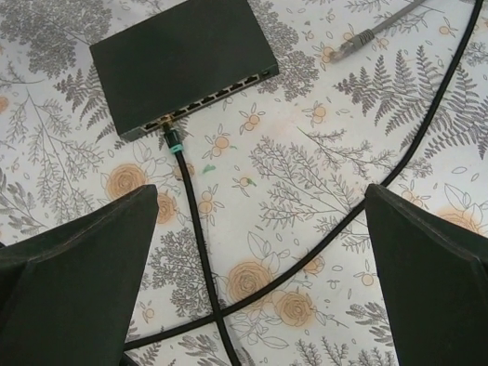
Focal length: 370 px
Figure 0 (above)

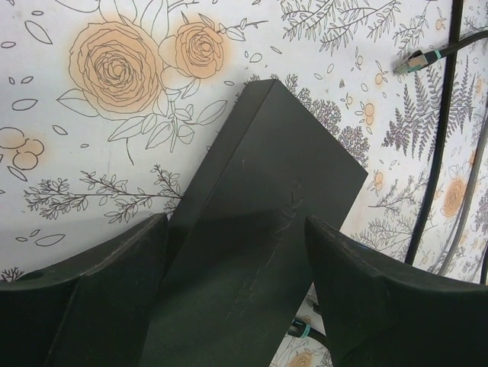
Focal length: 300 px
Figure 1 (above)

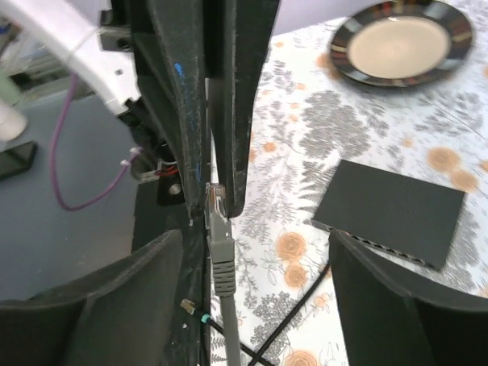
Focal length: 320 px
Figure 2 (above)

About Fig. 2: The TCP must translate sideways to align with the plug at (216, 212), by 14 mm to the left.
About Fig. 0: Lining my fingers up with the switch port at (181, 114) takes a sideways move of 77 mm to the left.
